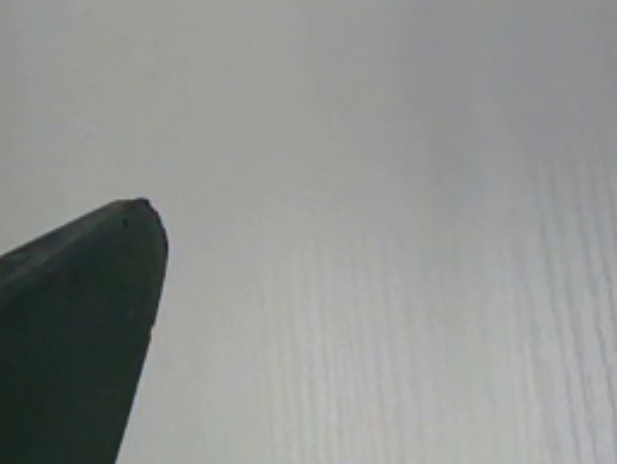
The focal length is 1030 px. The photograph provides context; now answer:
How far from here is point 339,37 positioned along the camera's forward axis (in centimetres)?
29.7

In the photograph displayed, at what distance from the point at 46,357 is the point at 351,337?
184 millimetres

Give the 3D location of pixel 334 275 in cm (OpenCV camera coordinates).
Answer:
(0.9, 1.2, 30.4)

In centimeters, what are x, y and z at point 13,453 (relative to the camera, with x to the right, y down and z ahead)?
(-3.0, 2.2, 11.8)

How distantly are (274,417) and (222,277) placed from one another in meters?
0.045

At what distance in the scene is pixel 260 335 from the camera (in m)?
0.321

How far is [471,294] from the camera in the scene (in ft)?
0.914

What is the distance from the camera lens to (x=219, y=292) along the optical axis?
1.081 feet

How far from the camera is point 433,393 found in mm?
288

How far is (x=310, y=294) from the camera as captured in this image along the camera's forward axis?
30.9 cm

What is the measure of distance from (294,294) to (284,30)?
0.078 m

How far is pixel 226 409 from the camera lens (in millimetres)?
331

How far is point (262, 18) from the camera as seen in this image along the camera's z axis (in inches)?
12.32

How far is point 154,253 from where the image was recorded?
15.9 centimetres

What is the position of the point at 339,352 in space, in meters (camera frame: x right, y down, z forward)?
(0.010, 0.034, 0.305)
